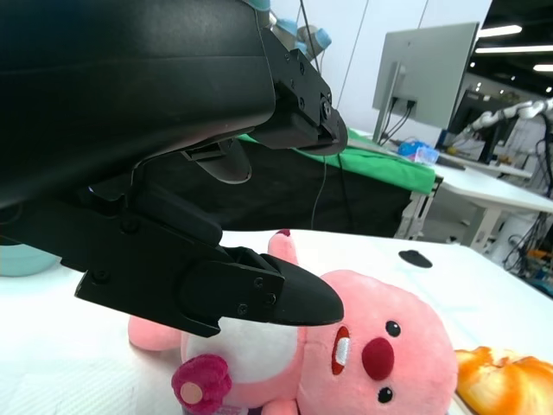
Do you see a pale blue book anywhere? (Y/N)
N.
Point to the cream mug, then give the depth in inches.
I'd need a view that shows the cream mug, and this one doesn't.
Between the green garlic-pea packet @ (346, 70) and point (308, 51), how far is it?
I can't find the green garlic-pea packet in this picture.
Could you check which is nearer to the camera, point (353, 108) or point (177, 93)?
Point (177, 93) sits closer.
